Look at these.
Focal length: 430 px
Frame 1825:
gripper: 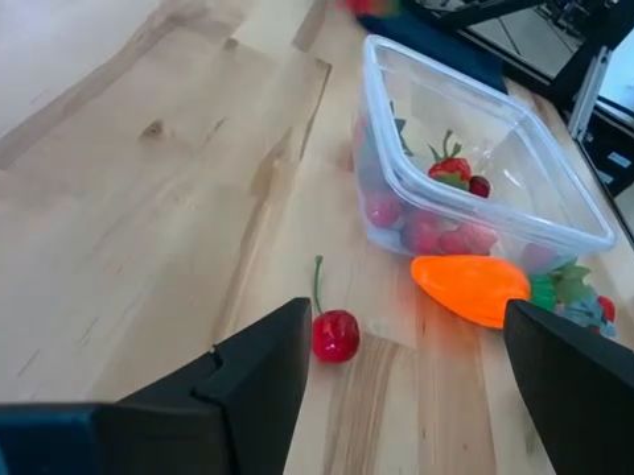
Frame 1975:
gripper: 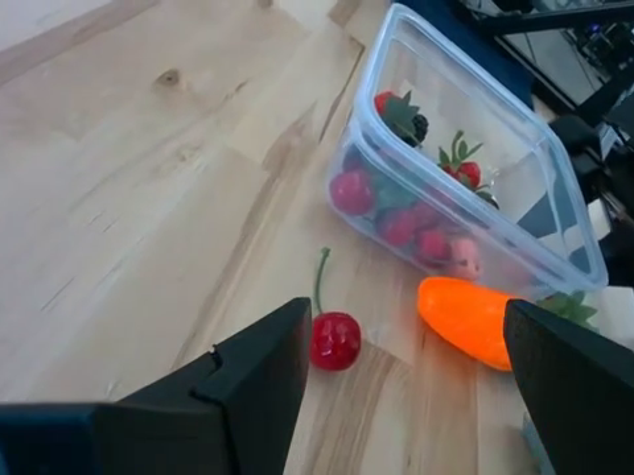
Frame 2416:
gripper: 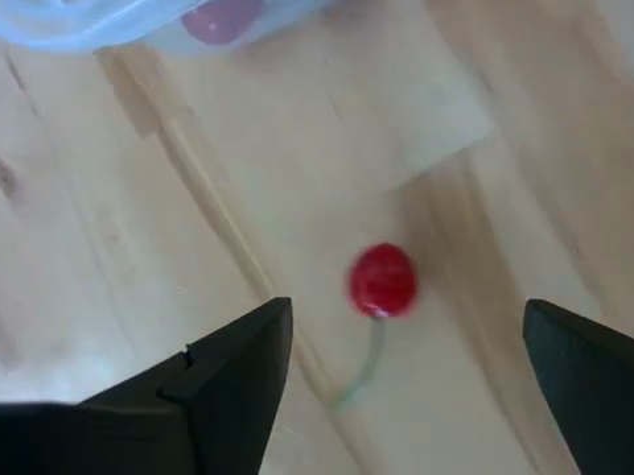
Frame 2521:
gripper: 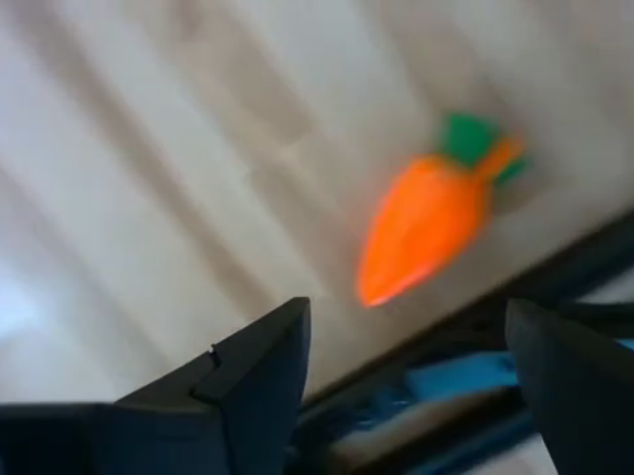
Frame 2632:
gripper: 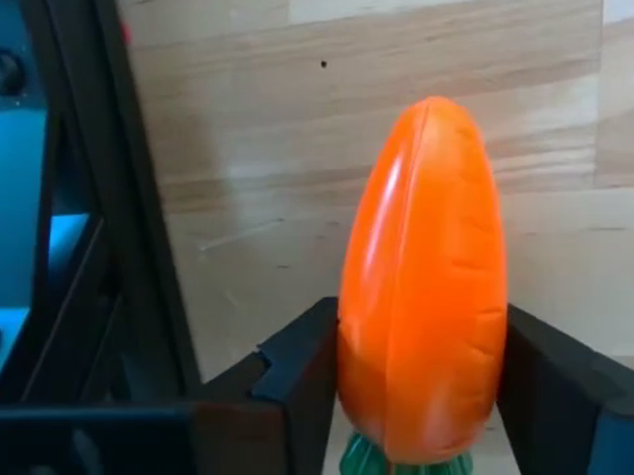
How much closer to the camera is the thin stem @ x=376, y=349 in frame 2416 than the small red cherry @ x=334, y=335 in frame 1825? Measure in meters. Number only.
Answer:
0.025
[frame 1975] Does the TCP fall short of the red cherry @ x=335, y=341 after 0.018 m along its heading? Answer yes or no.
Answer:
Yes.
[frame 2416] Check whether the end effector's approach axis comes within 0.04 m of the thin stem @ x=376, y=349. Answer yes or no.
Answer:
Yes.
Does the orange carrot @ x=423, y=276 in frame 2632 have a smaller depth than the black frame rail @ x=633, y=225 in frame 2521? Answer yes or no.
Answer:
Yes.
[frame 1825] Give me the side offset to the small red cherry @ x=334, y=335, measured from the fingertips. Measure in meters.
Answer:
0.025 left
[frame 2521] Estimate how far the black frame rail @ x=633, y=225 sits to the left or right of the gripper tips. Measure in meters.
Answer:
0.097 right
